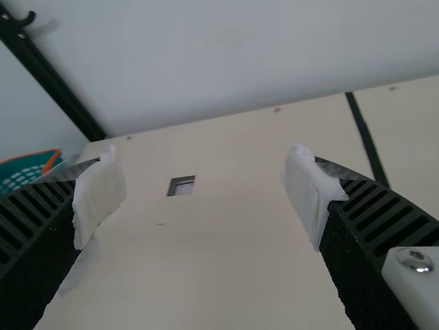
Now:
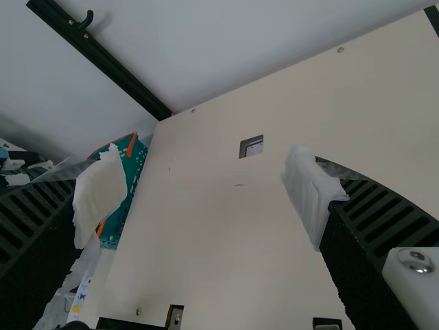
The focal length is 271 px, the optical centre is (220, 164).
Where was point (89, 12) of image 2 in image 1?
[31, 12]
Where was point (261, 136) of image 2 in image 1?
[193, 177]
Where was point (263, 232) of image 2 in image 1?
[178, 279]
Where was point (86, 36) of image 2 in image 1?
[21, 35]
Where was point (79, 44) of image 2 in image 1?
[12, 43]
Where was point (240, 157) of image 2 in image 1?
[168, 194]
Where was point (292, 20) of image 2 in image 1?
[239, 74]
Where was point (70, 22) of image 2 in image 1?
[5, 17]
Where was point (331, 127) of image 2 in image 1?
[260, 179]
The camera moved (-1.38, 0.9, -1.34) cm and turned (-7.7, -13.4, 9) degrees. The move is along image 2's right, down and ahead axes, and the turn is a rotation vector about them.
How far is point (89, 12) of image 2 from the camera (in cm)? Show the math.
In image 1: (31, 12)
Lens distortion: small
Without the rotation = (31, 12) rotated by (7.7, 13.4, -9) degrees = (81, 11)
Parallax in x = 81 - 89 = -8 px, too small to triangulate
Depth by eye: about 68.3 cm
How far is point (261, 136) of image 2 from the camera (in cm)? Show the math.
In image 1: (193, 177)
Lens distortion: small
Without the rotation = (193, 177) rotated by (7.7, 13.4, -9) degrees = (256, 140)
Parallax in x = 256 - 261 = -5 px, too small to triangulate
Depth by eye: about 61.4 cm
